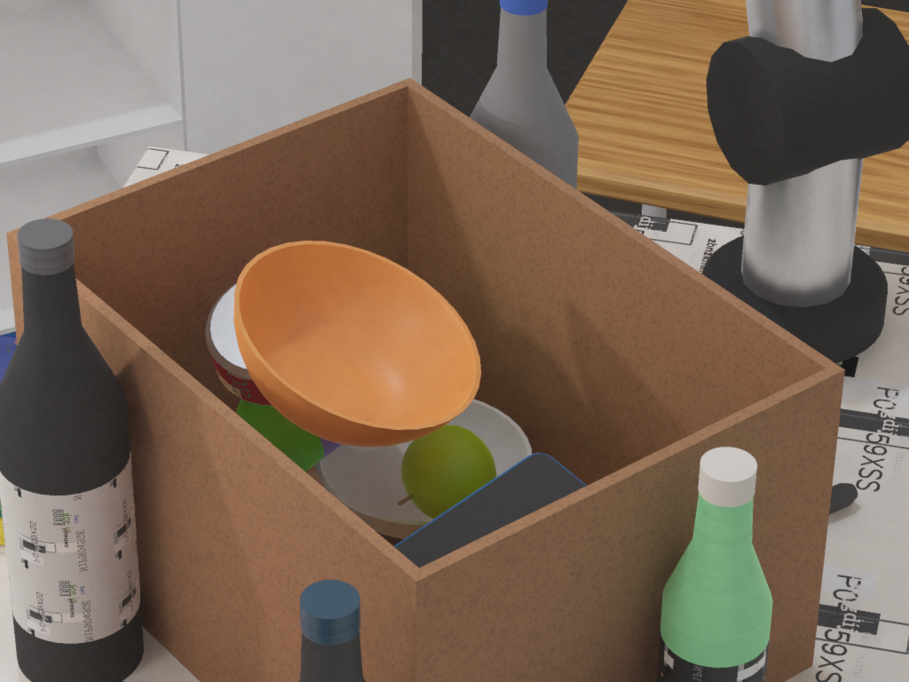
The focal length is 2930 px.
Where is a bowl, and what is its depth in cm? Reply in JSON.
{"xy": [352, 344], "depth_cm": 177.1}
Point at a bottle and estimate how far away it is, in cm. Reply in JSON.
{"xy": [718, 583], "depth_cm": 156.3}
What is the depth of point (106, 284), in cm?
179.3
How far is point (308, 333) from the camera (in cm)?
176.3
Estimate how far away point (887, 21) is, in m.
1.933
